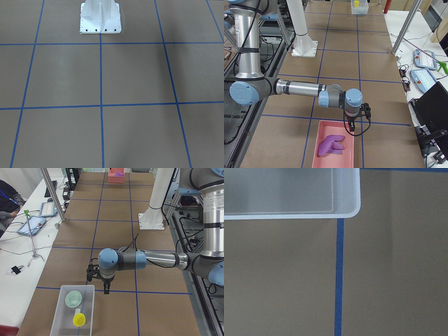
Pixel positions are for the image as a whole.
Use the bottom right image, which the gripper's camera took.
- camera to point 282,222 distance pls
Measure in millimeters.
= 399
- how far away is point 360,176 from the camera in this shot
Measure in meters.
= 0.413
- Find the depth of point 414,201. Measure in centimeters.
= 42.6
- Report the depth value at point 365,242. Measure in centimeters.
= 41.8
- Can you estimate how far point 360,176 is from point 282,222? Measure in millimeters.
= 130
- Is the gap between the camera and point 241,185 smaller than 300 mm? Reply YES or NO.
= NO
